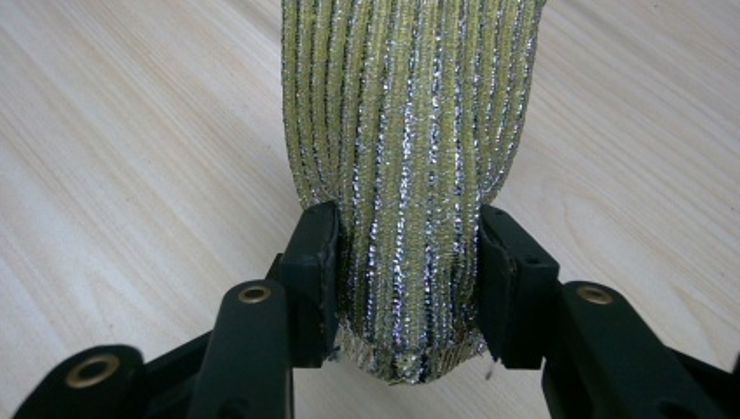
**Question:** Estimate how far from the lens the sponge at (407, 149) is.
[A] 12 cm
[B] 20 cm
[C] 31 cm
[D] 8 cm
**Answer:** D

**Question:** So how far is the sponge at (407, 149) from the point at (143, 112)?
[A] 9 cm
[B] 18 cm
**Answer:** B

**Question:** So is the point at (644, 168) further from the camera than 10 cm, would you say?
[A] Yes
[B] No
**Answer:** A

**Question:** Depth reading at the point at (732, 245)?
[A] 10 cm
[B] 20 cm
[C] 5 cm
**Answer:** B

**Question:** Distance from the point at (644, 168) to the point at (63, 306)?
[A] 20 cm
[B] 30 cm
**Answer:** B

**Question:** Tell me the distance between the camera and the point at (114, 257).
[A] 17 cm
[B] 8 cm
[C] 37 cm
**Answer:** A

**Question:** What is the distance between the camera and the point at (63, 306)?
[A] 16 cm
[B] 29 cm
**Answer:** A

